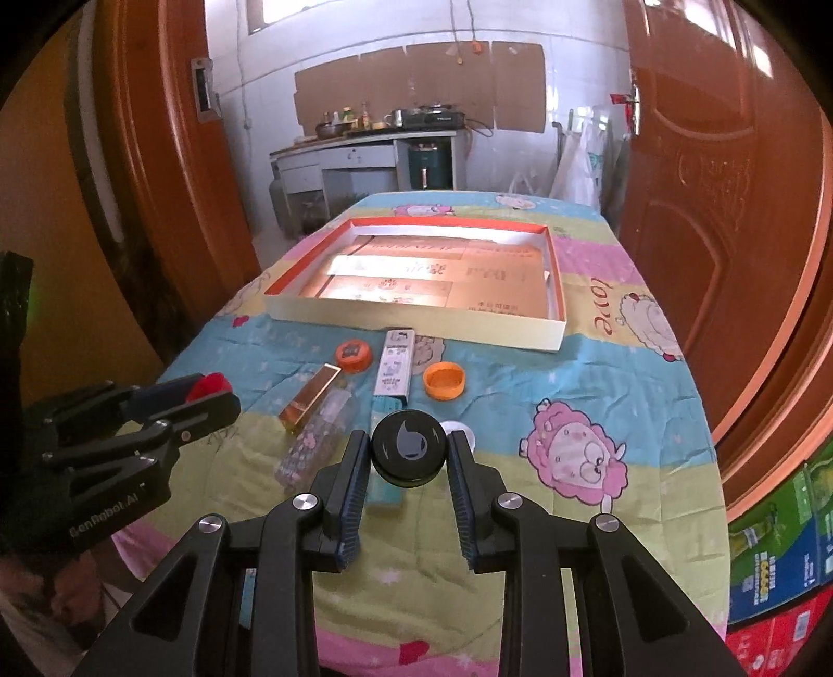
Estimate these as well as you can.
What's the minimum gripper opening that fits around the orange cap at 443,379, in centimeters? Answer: 3 cm
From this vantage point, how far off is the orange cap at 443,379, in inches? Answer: 9 in
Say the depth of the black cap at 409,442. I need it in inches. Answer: 5 in
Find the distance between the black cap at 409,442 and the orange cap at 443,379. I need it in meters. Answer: 0.13 m
